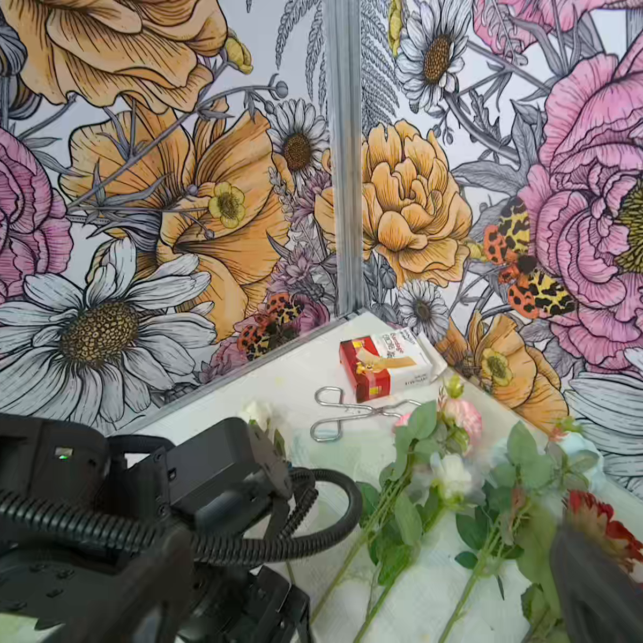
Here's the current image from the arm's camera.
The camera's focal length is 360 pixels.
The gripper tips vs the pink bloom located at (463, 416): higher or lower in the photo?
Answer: lower
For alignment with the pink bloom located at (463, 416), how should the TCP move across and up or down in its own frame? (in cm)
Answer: right: 12.2cm, down: 21.6cm
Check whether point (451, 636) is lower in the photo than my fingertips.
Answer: yes
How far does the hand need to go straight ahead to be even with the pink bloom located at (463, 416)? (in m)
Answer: 0.323m
